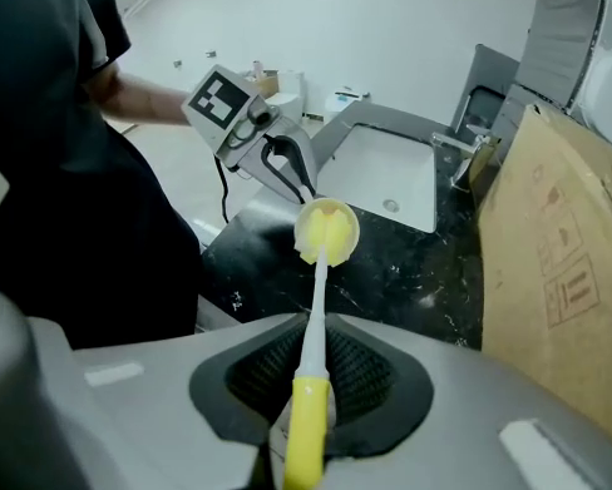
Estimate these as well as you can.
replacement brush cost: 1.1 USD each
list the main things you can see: A person in dark clothes, a second gripper, a yellow-and-white handled tool, a round cup-like item, a sink with a faucet, a dark countertop and a cardboard box.
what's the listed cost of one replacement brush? 1.1 USD
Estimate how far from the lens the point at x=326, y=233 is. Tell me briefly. Approximately 7.1 inches.
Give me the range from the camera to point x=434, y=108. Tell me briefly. It's about 60.7 inches away.
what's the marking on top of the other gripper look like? It's a black-and-white square fiducial-style marker.
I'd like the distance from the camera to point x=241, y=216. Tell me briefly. It's 14.6 inches away.
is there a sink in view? Yes, there is.
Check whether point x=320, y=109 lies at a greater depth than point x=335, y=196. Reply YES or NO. YES
